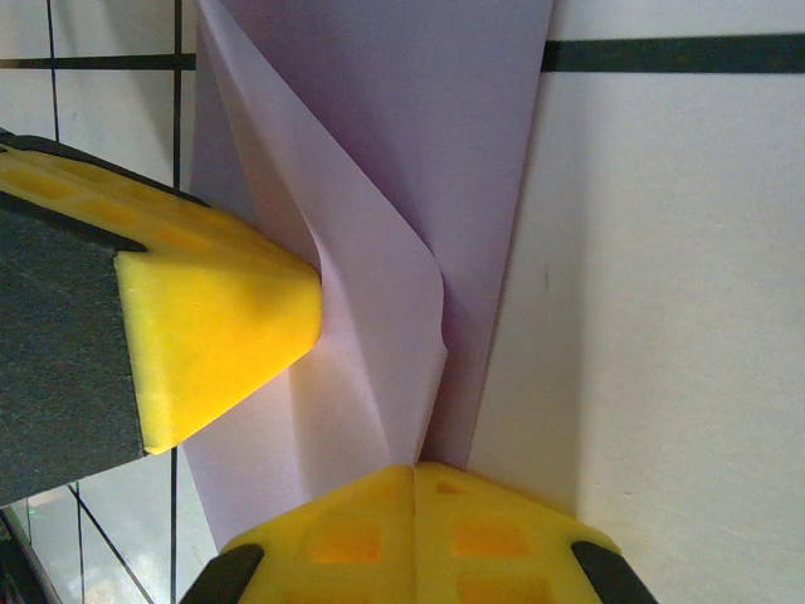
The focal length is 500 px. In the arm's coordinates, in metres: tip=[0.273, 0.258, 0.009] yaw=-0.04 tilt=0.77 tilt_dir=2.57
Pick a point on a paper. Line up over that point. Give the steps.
Paper: at (345, 414)
Going straight down, the gripper lands at: (420, 486)
Error right in the image ≈ -0.019 m
Error up in the image ≈ 0.010 m
Image right, in the arm's axes = (cos(yaw), sin(yaw)) = (cos(-0.04), sin(-0.04)) = (0.999, -0.040)
Image up, in the arm's axes = (-sin(yaw), cos(yaw)) = (0.040, 0.999)
Move = error right · image right + error up · image up = -0.019 · (0.999, -0.040) + 0.010 · (0.040, 0.999) = (-0.019, 0.011) m
Goal = tip + move = (0.273, 0.258) + (-0.019, 0.011) = (0.254, 0.269) m
Distance to move = √((-0.019)² + 0.011²) = 0.022 m
Lined up already (within 0.02 m)? 0.022 ≥ 0.02, so no
